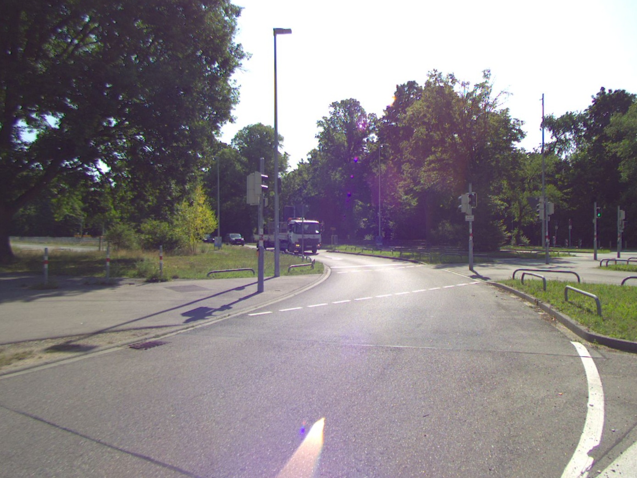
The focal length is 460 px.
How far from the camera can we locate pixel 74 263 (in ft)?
66.3

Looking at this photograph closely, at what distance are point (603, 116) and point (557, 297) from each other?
63618 millimetres

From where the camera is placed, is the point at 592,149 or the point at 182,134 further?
the point at 592,149

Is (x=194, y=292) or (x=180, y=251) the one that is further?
(x=180, y=251)

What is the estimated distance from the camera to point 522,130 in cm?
3791

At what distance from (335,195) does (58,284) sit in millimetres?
56565

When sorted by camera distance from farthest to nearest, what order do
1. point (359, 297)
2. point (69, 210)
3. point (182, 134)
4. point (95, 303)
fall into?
point (69, 210)
point (182, 134)
point (359, 297)
point (95, 303)

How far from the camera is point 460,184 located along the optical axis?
120 feet

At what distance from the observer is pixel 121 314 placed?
8829mm

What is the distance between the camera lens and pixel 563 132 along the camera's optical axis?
65910 millimetres

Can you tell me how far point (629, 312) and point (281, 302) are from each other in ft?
22.3

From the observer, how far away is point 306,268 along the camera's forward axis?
19.1m

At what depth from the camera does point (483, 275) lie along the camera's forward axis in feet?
51.2

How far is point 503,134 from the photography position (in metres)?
34.9

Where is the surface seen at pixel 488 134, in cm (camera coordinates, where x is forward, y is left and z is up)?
(3529, -1344, 793)

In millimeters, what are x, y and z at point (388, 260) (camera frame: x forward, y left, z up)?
(24723, -3838, -1137)

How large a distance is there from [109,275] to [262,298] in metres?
4.88

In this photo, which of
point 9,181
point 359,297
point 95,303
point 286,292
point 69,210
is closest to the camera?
point 95,303

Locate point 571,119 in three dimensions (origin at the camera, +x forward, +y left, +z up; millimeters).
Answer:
(62766, -35969, 16255)

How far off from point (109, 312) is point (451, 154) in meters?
33.0

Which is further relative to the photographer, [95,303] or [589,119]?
[589,119]

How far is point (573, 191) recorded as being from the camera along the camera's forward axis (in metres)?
57.8

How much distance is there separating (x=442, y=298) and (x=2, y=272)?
1558 cm
